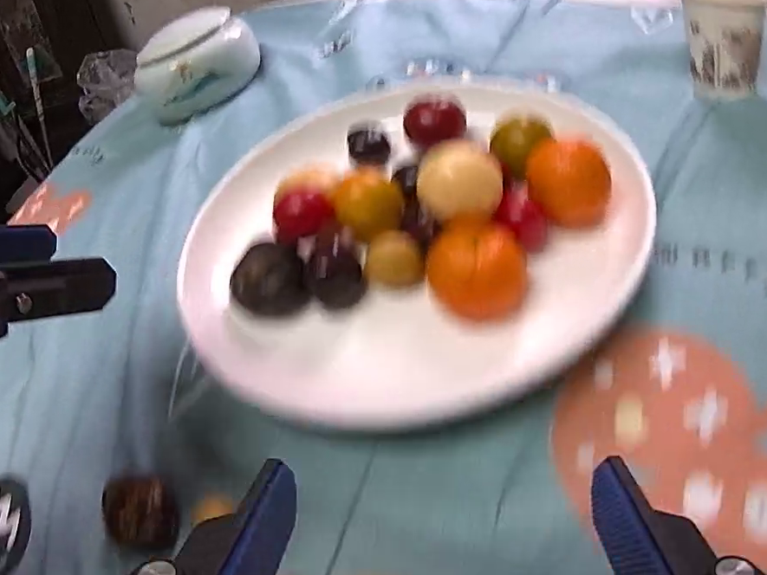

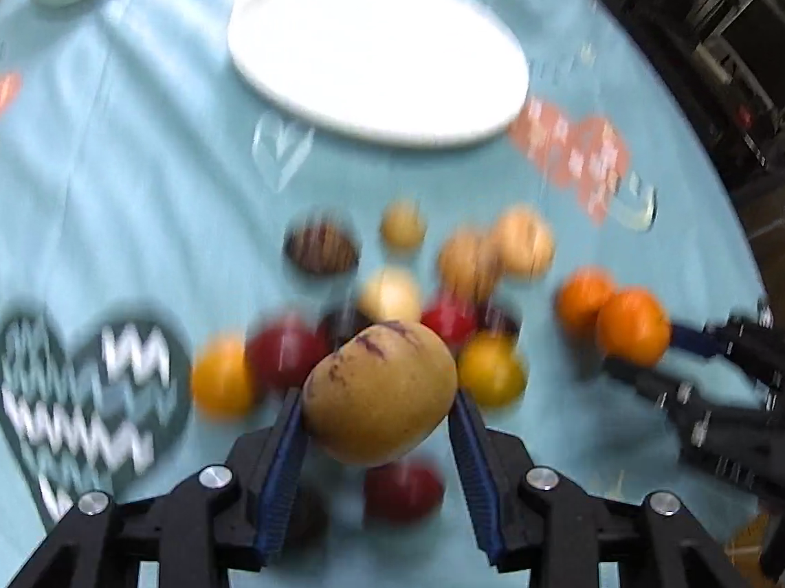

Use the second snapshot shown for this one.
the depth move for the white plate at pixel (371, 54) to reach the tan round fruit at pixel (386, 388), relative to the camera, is closer
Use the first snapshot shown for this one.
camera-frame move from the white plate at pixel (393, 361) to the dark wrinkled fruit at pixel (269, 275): 0.064 m left, 0.041 m up and 0.014 m forward
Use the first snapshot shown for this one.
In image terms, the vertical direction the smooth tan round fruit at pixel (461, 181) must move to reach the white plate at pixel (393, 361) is down.
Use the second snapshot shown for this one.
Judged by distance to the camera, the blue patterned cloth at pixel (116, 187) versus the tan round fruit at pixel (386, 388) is farther.
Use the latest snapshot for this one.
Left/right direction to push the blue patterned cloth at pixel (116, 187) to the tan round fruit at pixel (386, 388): right.
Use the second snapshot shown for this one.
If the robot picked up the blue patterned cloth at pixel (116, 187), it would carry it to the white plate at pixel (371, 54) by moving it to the right in the frame.
